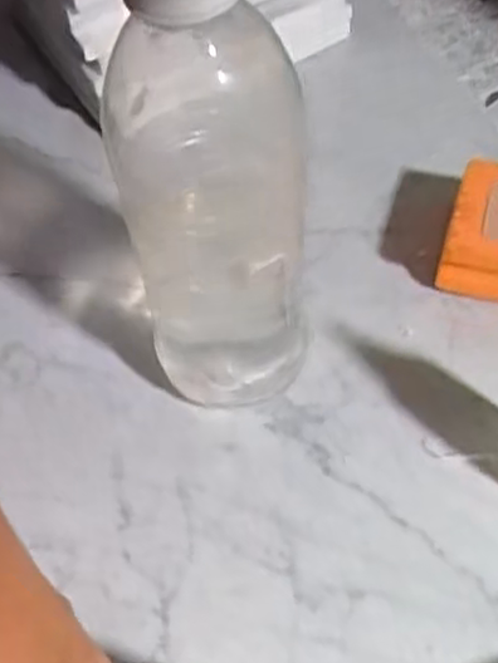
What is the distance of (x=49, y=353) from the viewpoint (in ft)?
1.268

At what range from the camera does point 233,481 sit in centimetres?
34.4

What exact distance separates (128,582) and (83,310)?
0.450 ft

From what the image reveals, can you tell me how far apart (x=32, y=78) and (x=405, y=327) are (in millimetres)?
275

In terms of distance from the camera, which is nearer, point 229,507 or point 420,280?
point 229,507

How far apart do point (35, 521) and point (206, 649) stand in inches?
3.44

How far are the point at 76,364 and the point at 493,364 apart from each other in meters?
0.184

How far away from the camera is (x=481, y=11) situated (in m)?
0.510

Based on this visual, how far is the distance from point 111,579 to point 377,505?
0.360 feet

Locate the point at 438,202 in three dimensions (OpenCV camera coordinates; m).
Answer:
(0.090, -0.060, 0.414)

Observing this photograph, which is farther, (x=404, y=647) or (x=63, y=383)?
(x=63, y=383)

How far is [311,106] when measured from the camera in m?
0.452

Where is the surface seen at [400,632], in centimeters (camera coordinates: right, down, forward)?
(5.6, 11.2, 30.8)

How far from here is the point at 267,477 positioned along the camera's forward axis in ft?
1.130

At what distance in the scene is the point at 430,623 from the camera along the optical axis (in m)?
0.309

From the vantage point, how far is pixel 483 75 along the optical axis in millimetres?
480

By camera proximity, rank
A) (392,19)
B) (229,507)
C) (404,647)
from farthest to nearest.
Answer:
(392,19) → (229,507) → (404,647)

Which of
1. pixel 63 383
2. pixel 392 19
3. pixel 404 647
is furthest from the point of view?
pixel 392 19

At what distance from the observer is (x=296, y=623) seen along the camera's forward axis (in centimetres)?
31.2

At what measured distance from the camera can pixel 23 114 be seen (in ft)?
1.564

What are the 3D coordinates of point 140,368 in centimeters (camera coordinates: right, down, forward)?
(-5.0, 1.8, 37.9)

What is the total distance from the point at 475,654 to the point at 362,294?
16.5cm
